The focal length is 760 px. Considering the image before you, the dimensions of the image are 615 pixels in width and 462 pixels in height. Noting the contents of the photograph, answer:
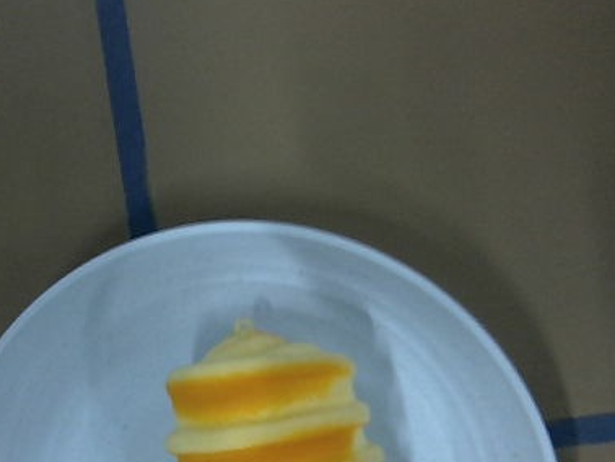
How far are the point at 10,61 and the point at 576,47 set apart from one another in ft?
0.621

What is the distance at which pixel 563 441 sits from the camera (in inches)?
10.14

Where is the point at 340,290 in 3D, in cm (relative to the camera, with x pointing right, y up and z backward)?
(1.1, -2.0, -25.1)

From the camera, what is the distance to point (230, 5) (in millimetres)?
259

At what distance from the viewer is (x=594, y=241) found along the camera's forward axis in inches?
10.09

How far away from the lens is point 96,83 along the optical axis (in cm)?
26.1

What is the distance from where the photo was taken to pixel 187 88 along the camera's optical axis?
260mm

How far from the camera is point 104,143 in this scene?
0.261 meters

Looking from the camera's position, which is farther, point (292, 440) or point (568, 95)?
point (568, 95)

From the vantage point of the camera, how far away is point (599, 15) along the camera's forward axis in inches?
10.06

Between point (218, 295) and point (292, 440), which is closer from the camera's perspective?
point (292, 440)

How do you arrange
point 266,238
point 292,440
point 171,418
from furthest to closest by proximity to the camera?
1. point 171,418
2. point 266,238
3. point 292,440

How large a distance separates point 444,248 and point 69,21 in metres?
0.150

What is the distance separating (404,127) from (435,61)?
2.3 cm

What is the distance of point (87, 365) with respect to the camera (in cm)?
25.5

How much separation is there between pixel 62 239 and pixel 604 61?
19.0cm

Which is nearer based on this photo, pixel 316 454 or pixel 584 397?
pixel 316 454

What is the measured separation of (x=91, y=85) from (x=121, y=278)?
0.229ft

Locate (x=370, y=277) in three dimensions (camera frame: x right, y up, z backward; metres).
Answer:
(0.020, -0.015, -0.242)

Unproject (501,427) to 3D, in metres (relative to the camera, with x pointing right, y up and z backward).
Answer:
(0.062, -0.063, -0.243)

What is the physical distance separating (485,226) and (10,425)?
0.174 m

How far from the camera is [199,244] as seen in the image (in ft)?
0.785

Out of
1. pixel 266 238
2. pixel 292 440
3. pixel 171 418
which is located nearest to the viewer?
pixel 292 440
